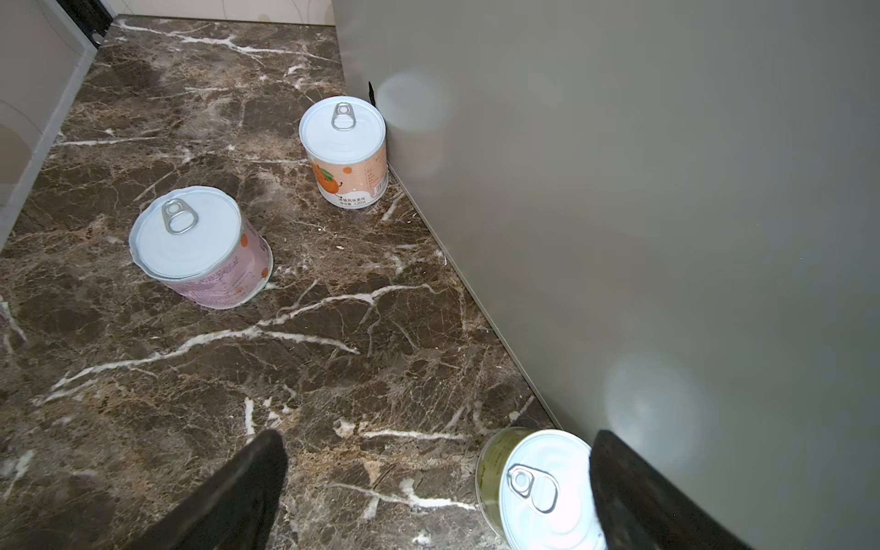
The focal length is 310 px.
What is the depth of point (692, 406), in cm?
13.2
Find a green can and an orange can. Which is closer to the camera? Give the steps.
Green can: pixel (537, 486), depth ~ 18.8 cm
Orange can: pixel (347, 157), depth ~ 26.6 cm
Depths: 18.8 < 26.6
Closer to the camera: green can
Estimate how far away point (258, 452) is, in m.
0.08
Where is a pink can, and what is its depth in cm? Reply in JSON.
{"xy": [200, 248], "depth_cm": 22.4}
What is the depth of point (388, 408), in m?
0.25
